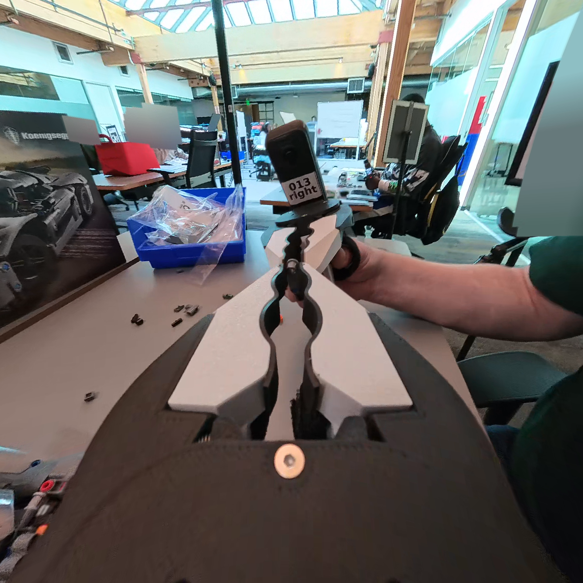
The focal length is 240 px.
- farthest of the point at column 501, row 240 and the point at column 194, row 367: the point at column 501, row 240
- closer: the point at column 394, row 388 or the point at column 202, row 213: the point at column 394, row 388
- the point at column 459, row 186 z-depth: 379.0 cm
- farther one between the point at column 567, row 569 and the point at column 537, row 38: the point at column 537, row 38
